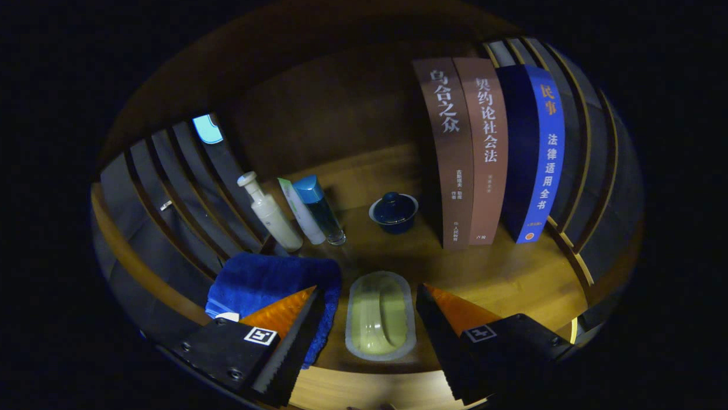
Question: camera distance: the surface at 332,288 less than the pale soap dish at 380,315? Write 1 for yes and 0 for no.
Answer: 0

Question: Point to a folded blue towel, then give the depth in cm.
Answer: 267,280, 20.4 cm

